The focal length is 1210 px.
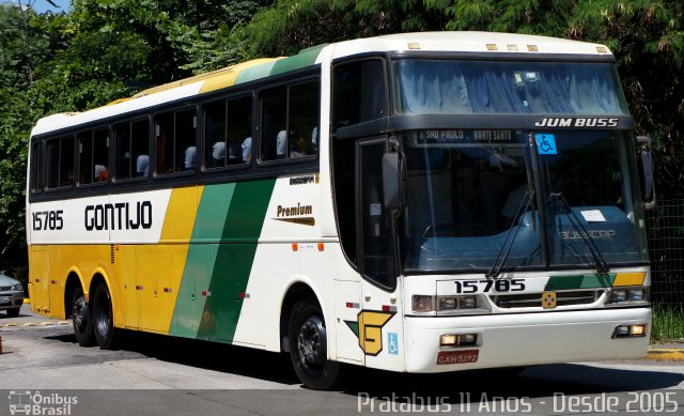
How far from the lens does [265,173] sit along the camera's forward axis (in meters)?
13.4

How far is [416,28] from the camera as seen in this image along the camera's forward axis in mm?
21078

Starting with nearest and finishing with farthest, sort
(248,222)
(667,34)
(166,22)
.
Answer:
(248,222) < (667,34) < (166,22)

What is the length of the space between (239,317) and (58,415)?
322cm

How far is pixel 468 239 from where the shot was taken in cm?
1108

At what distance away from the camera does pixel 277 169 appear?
43.2 feet

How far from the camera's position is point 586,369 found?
14453 millimetres

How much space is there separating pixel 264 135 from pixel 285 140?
0.53 m

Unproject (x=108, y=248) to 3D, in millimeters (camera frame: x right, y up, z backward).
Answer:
(-3446, -599, -17922)

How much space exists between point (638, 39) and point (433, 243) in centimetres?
847

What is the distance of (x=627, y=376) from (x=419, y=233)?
151 inches

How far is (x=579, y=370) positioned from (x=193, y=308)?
481 centimetres

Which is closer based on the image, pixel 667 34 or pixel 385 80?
pixel 385 80

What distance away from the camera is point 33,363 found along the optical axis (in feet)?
53.5

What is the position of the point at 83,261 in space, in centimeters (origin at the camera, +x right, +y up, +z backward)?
(-399, -83, -1878)

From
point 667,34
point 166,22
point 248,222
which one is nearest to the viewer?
point 248,222

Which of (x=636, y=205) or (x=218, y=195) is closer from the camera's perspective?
(x=636, y=205)

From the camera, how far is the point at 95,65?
34.6 m

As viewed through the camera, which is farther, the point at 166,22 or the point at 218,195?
the point at 166,22

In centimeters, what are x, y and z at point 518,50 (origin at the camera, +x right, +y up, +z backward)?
(172, 153, -1184)

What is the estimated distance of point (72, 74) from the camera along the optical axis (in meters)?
34.8

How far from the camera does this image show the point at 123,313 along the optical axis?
17547mm

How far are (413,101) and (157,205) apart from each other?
19.4 feet
